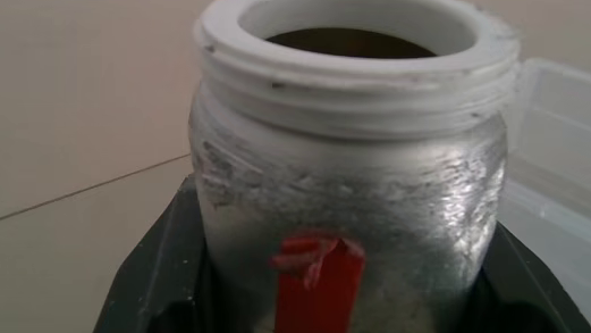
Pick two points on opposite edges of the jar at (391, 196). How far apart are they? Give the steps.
Physical span ≈ 4.0 cm
Opposite edges: (197, 186), (497, 202)
Span in pixels = sqrt((497 - 197)^2 + (202 - 186)^2) = 300 px
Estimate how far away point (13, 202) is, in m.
0.194
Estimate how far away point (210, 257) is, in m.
0.066
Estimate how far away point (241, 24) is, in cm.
6.1
